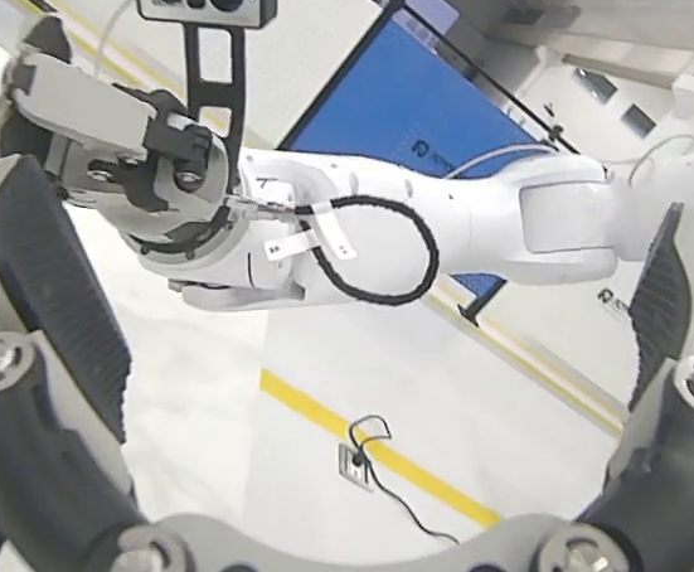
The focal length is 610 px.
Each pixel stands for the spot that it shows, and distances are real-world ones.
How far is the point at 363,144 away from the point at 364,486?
1937 millimetres

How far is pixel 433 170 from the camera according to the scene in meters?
3.284

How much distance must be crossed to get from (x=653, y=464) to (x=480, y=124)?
325.6 centimetres

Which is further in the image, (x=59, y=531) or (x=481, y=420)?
(x=481, y=420)

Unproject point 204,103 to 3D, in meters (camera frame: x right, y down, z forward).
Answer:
(-0.080, -0.102, 0.330)

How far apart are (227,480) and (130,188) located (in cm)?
27.7

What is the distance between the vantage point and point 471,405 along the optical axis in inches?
109.71

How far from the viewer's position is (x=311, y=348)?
2.168 m

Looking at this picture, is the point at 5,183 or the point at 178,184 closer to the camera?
the point at 5,183

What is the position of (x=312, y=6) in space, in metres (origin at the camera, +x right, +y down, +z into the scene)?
(-0.175, -1.388, 2.844)

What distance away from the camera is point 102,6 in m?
2.852

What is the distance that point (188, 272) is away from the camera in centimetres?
34.6

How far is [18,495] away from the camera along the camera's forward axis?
0.075 m

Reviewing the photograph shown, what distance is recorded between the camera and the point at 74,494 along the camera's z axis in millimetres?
76

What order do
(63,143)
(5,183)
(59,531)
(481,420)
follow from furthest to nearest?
(481,420)
(63,143)
(5,183)
(59,531)

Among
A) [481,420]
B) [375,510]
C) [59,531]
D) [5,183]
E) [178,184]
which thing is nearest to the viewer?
[59,531]

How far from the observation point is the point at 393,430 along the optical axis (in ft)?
7.048

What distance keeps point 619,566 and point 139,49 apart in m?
3.355

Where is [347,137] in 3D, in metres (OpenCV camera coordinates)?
(0.000, -0.799, 3.201)

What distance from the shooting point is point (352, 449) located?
190.3cm

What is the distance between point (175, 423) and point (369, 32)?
282.0cm

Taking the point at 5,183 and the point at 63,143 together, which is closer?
the point at 5,183

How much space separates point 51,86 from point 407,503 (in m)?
1.872
